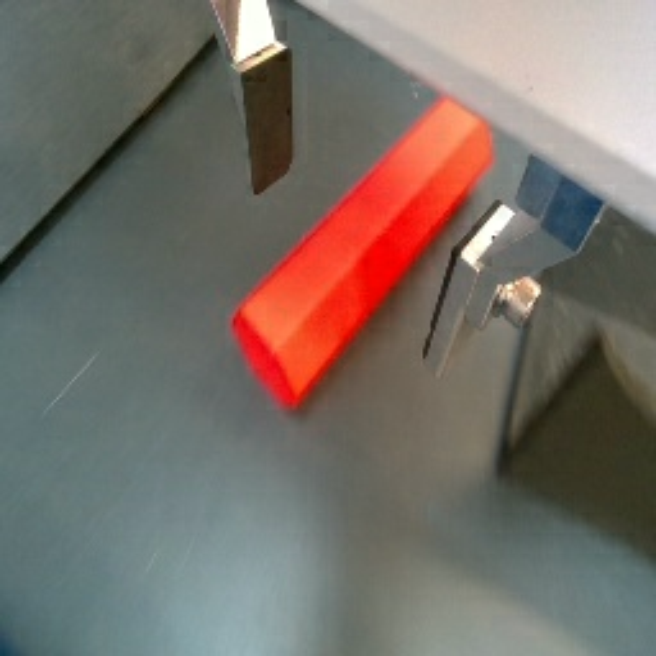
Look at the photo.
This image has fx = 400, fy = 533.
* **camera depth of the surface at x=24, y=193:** 0.21 metres.
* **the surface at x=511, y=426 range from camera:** 0.17 metres.
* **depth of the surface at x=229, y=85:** 0.28 metres.
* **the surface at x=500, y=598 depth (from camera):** 0.14 metres.
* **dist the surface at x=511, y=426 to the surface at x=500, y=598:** 0.05 metres.
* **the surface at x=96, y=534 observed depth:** 0.16 metres.
